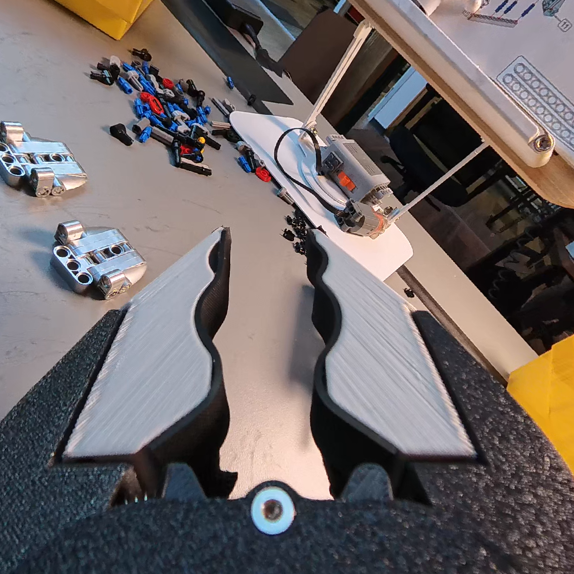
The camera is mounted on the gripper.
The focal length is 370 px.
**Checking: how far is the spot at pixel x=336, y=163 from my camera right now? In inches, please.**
approx. 15.0in

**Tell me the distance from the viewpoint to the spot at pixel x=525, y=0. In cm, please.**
approx. 26.0cm

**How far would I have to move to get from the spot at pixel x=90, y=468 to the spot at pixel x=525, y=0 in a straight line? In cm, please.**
approx. 36.5cm

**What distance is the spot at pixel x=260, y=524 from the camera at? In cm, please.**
approx. 5.2cm

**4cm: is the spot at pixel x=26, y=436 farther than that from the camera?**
yes

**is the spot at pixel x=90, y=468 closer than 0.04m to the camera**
no

